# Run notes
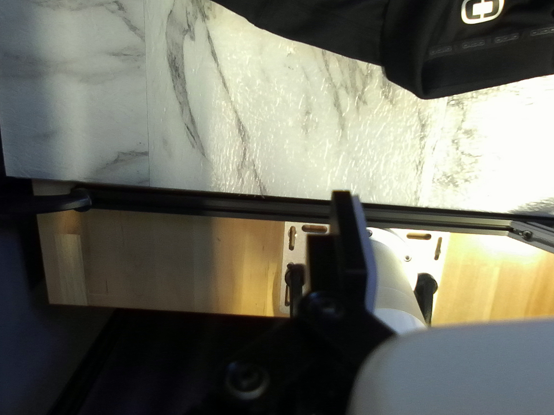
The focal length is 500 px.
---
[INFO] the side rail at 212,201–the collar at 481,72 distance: 0.304 meters.
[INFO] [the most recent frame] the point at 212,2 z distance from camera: 0.483 meters.
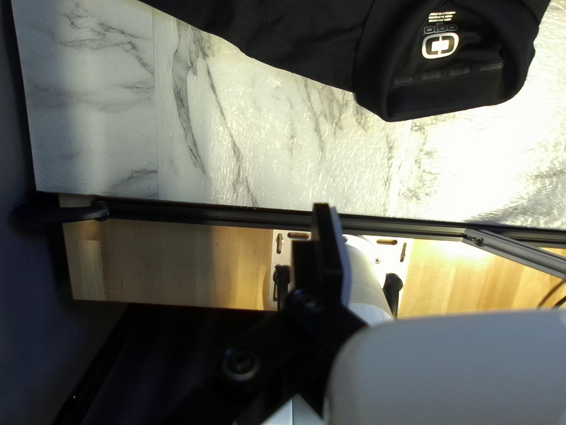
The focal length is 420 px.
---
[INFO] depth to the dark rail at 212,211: 0.547 meters.
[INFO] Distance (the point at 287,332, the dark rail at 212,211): 0.458 meters.
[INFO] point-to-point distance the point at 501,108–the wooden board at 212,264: 0.414 meters.
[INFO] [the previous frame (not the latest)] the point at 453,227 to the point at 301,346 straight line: 0.482 meters.
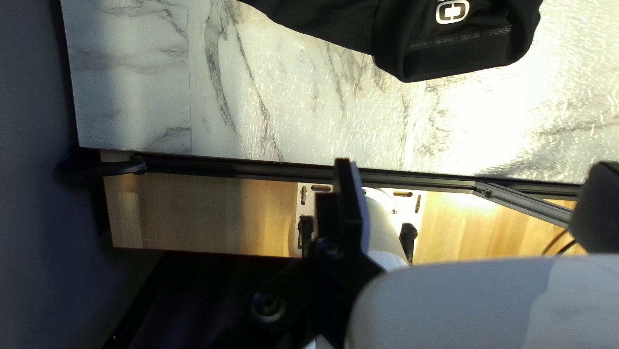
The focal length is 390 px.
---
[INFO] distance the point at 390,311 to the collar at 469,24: 0.491 meters.
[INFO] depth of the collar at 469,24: 0.478 meters.
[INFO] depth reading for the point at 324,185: 0.565 meters.
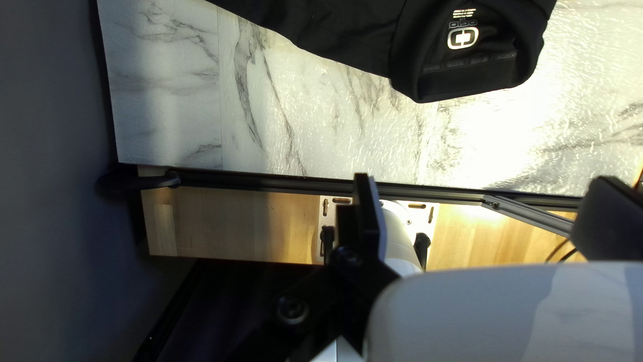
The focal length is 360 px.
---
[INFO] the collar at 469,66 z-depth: 0.478 meters.
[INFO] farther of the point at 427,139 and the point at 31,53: The point at 427,139.
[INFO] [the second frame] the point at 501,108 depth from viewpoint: 0.505 meters.
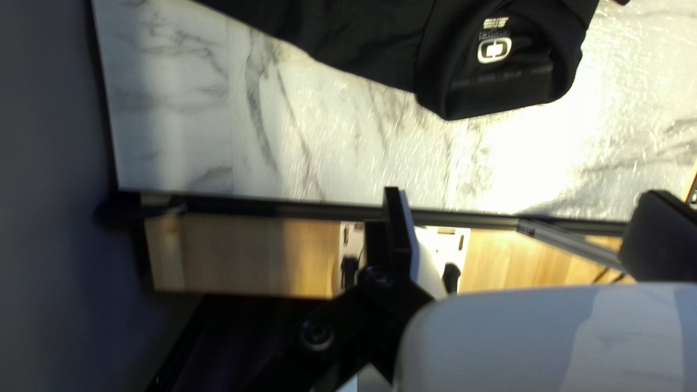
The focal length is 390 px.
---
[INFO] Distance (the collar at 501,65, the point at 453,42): 0.071 meters.
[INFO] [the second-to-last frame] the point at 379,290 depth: 0.089 meters.
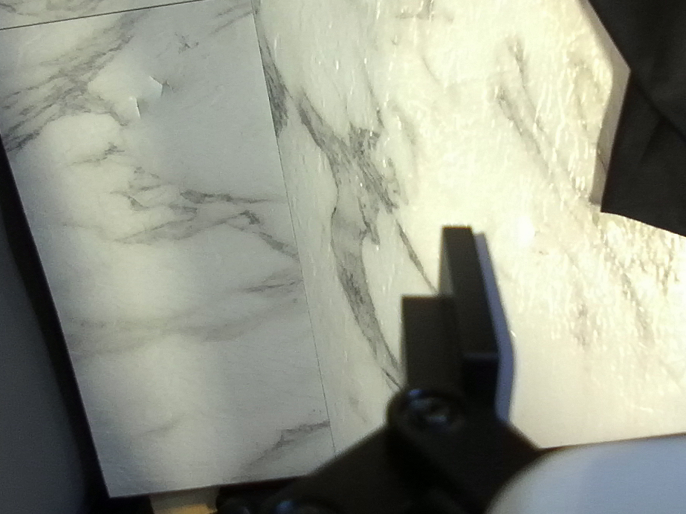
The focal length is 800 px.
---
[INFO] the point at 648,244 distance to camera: 0.471 meters.
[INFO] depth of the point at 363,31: 0.437 meters.
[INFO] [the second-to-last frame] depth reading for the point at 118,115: 0.507 meters.
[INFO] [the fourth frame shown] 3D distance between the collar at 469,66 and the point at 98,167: 0.539 meters.
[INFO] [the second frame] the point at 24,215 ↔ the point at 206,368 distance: 0.448 meters.
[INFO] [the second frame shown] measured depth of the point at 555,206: 0.546 meters.
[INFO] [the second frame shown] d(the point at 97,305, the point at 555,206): 0.753 meters.
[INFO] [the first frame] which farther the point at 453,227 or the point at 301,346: The point at 453,227.
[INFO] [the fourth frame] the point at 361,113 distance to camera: 0.515 meters.
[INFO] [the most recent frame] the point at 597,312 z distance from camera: 0.489 meters.
